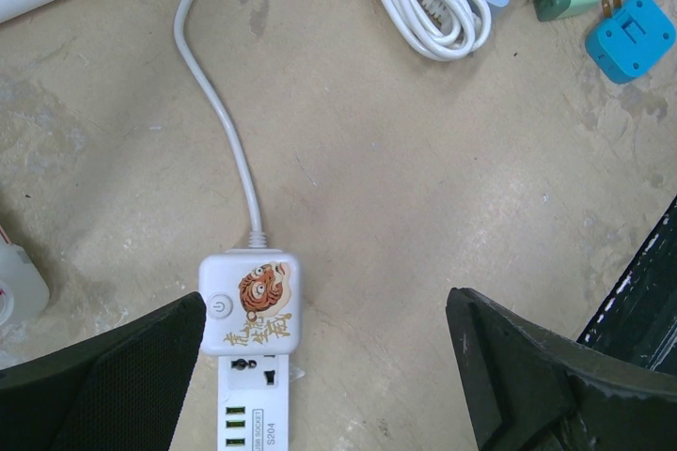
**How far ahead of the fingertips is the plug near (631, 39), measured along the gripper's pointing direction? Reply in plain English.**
The along-axis distance from the fingertips to the plug near (631, 39) works out to 26.4 centimetres.

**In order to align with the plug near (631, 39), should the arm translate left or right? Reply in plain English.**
Horizontally, the plug near (631, 39) is offset from the gripper to the right.

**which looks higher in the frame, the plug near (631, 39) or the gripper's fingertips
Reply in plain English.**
The plug near (631, 39) is higher in the frame.

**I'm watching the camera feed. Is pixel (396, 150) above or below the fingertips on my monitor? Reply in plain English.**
Pixel (396, 150) appears above the fingertips in the picture.

